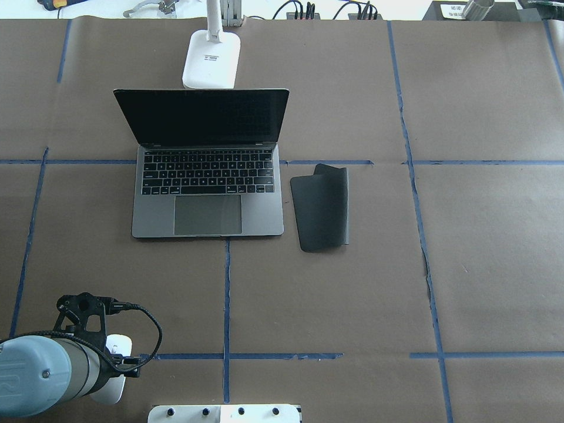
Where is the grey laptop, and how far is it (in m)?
(207, 164), 0.890 m
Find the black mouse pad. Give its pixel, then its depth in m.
(321, 197), 0.862 m
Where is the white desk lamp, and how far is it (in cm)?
(211, 61), 96.9 cm
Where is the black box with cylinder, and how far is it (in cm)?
(472, 9), 107.5 cm
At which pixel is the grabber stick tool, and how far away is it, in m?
(167, 6), 1.168 m
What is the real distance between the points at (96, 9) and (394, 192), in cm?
97.5
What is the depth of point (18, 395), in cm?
39.3
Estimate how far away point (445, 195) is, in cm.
87.1
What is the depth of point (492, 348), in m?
0.766
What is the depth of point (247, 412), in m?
0.708
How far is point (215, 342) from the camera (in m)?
0.764
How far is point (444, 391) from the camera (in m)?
0.737
